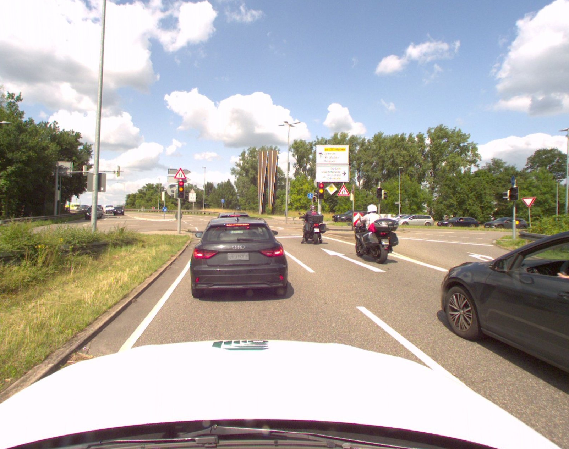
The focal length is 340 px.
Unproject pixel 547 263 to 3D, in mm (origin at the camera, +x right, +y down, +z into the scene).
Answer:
(2524, 366, 3809)

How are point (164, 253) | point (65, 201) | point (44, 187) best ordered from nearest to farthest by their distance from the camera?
1. point (164, 253)
2. point (44, 187)
3. point (65, 201)

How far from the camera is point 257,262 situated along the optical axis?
5811 mm

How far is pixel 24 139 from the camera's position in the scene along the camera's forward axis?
2836 cm

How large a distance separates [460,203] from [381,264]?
3301 inches

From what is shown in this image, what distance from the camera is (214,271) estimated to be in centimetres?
568

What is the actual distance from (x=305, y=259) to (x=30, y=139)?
106 ft

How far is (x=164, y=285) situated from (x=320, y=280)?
3.31 m

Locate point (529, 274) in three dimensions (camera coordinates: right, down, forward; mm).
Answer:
(2270, 457, 3665)

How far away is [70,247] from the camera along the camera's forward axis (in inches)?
313

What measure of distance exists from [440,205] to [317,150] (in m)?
68.4

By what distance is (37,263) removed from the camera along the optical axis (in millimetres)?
6216

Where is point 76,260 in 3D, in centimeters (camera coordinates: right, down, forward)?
(-490, 85, 749)

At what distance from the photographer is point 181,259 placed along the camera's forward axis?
1084cm

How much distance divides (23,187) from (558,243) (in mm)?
42285

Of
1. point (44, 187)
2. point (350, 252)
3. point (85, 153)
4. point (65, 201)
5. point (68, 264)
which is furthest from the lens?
point (65, 201)

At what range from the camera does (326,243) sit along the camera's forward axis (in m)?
15.5

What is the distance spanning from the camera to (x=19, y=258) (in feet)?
19.1

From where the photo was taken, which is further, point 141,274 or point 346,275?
point 346,275

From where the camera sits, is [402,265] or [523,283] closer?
[523,283]

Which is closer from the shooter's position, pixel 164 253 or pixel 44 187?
pixel 164 253

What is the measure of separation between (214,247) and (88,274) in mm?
3166

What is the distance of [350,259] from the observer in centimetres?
1095
